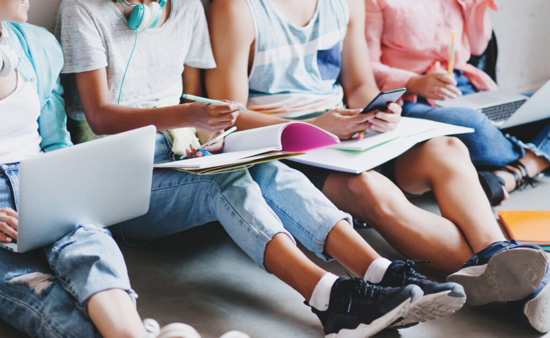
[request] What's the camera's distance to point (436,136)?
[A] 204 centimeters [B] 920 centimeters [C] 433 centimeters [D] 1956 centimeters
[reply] A
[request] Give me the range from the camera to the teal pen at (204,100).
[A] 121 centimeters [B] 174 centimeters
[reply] B
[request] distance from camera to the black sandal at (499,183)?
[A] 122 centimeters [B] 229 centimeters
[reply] B
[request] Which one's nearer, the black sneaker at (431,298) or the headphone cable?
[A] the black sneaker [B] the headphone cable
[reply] A
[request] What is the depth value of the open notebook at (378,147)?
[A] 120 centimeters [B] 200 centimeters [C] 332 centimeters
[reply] B
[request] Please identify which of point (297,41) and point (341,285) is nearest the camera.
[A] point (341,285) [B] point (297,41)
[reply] A
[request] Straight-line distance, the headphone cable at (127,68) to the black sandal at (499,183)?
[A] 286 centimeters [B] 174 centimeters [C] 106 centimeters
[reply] C
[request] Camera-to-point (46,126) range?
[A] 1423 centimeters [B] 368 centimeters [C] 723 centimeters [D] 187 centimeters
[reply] D
